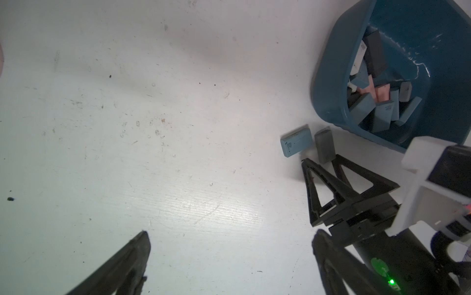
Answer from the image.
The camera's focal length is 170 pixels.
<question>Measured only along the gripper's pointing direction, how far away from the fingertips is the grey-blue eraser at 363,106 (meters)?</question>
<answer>0.173</answer>
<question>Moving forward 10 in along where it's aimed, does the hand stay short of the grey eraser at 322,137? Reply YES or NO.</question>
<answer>NO.</answer>
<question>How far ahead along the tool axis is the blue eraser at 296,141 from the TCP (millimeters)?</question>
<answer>149</answer>
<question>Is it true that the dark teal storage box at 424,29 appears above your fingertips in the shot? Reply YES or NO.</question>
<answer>YES.</answer>
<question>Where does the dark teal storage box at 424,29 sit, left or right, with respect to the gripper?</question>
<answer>right</answer>
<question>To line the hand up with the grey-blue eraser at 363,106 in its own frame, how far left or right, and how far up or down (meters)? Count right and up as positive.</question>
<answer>[0.188, 0.028]</answer>
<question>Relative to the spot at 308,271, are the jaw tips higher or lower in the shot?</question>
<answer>Higher.</answer>
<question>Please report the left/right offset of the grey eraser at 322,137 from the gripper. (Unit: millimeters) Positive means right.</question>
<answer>137</answer>
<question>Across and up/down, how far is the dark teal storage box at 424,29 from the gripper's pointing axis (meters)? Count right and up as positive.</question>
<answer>[0.253, 0.118]</answer>
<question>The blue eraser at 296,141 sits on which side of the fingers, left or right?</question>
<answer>right</answer>
